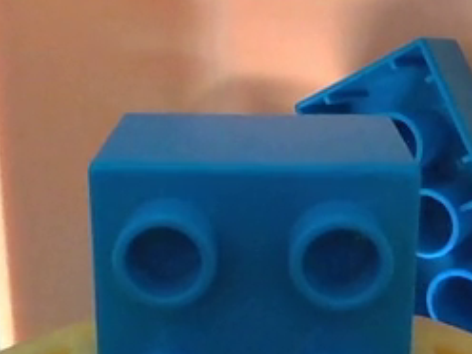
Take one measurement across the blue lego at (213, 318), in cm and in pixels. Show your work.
True size ≈ 3.0 cm
Edge pixels: (98, 318), (412, 318)
Apparent size = 412 - 98 = 314 px
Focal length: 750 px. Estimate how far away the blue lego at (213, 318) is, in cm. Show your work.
Depth = focal length * true size / apparent size = 750 * 3.0 / 314 = 7.2 cm
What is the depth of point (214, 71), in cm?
18.9
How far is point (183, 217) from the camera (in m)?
0.068
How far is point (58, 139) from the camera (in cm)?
16.0
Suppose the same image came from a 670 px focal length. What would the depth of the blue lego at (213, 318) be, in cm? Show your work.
Depth = focal length * true size / apparent size = 670 * 3.0 / 314 = 6.4 cm
